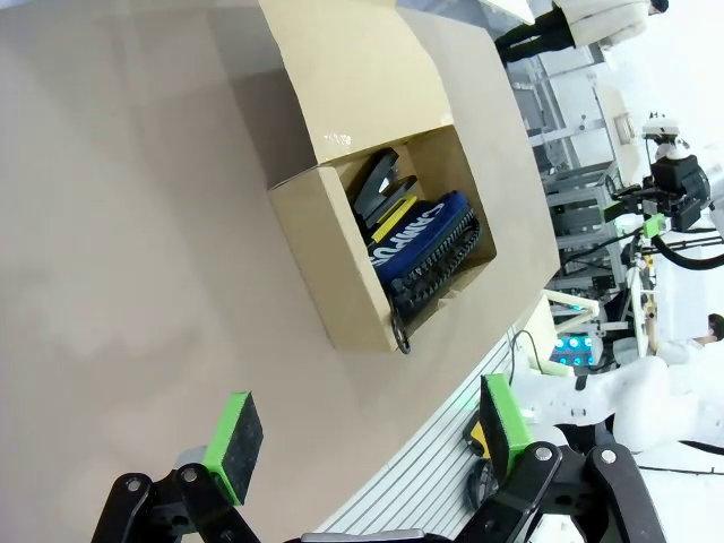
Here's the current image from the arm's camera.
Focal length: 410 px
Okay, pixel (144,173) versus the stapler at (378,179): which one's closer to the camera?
pixel (144,173)
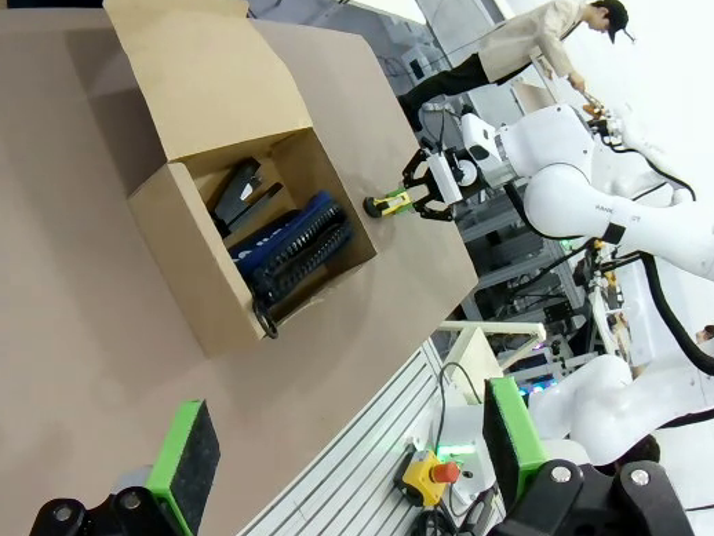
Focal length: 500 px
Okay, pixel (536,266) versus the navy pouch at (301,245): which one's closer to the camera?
navy pouch at (301,245)
